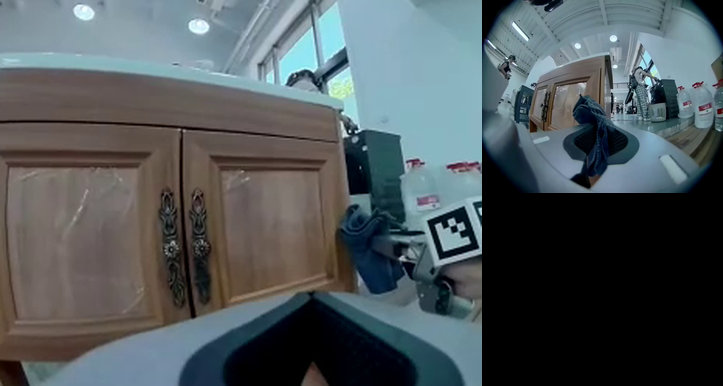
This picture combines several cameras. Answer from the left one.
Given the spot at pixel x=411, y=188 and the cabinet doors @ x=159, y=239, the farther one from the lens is the spot at pixel x=411, y=188.
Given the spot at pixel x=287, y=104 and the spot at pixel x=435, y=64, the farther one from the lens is the spot at pixel x=435, y=64.
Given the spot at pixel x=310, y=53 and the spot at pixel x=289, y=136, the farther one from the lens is the spot at pixel x=310, y=53.
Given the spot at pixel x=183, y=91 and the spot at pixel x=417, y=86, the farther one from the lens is the spot at pixel x=417, y=86.
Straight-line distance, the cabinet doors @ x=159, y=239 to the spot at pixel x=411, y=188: 161.9cm.
